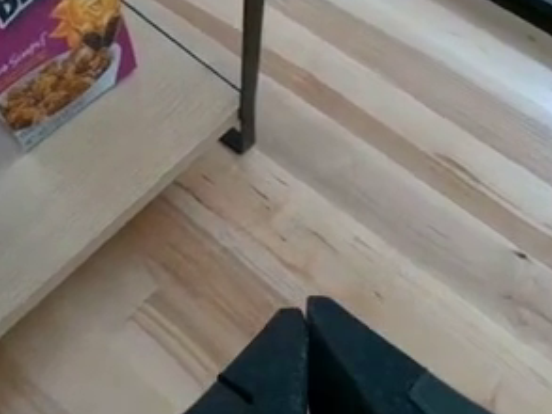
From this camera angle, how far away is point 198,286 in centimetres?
31.6

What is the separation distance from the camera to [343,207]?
0.340 meters

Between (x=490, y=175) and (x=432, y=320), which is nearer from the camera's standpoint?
(x=432, y=320)

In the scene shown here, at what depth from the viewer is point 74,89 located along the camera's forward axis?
0.287m

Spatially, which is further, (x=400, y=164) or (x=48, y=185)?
(x=400, y=164)

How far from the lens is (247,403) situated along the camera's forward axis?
0.218 ft

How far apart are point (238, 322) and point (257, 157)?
9.7 centimetres

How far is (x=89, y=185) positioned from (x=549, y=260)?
9.50 inches

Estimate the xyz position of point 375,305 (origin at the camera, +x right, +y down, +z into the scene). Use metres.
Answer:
(0.051, 0.051, 0.317)

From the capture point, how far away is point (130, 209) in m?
0.286

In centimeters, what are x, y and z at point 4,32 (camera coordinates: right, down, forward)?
(-10.7, -6.8, 23.6)

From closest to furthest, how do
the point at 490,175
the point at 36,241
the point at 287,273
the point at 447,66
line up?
1. the point at 36,241
2. the point at 287,273
3. the point at 490,175
4. the point at 447,66

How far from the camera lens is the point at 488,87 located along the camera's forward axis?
38.0 centimetres

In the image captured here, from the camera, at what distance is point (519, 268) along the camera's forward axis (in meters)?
0.330

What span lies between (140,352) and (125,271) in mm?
44

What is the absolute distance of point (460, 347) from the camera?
1.018 ft

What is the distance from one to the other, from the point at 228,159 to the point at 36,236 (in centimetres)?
11.9

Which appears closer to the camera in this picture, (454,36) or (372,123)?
(372,123)

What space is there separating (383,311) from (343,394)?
246mm

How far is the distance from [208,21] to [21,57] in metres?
0.164

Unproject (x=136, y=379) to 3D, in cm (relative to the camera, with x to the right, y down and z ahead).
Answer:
(-6.8, 8.4, 29.4)

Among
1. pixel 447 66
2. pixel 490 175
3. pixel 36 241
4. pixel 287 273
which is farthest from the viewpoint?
pixel 447 66

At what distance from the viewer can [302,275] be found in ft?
1.056
